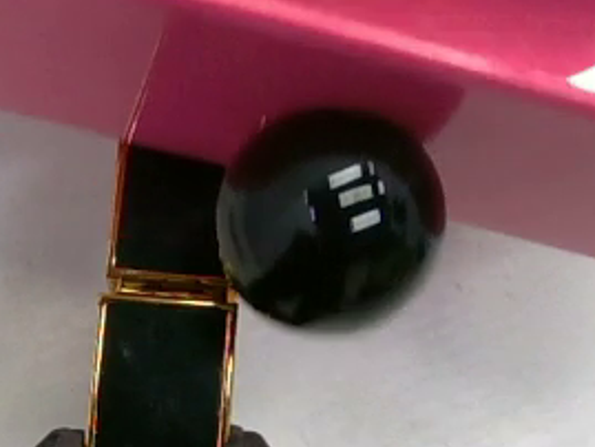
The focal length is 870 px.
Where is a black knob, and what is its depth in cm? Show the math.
Location: (332, 200)
Edges: (217, 217), (443, 217)
Size in the image = 443 - 217 = 226 px
True size ≈ 2.9 cm
Distance = focal length * true size / size in the image = 870 * 2.9 / 226 = 11.2 cm
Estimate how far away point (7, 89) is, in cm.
12.5
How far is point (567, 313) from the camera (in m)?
0.218
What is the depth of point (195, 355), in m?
0.137
